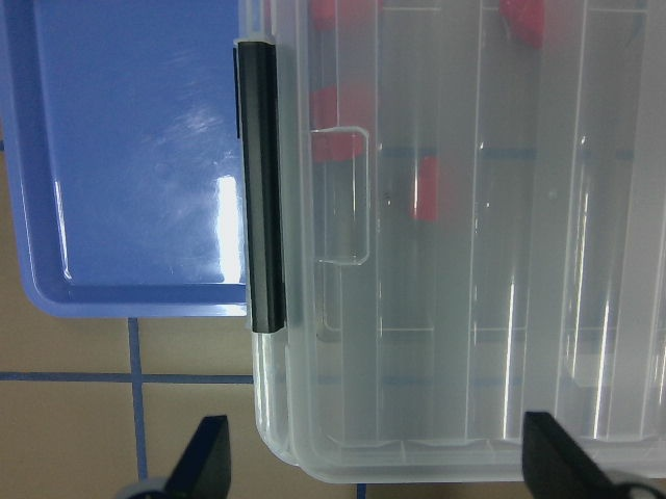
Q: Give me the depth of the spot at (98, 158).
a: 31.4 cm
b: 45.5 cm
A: b
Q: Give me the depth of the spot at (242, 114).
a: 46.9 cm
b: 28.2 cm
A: b
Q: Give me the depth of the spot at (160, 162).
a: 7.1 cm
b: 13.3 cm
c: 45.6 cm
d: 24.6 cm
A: c
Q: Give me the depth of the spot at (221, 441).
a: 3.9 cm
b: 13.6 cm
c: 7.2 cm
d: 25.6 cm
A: b
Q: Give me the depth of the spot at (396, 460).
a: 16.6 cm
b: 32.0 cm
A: b
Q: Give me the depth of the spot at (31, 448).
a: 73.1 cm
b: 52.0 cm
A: b
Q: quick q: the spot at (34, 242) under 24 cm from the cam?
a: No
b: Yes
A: a
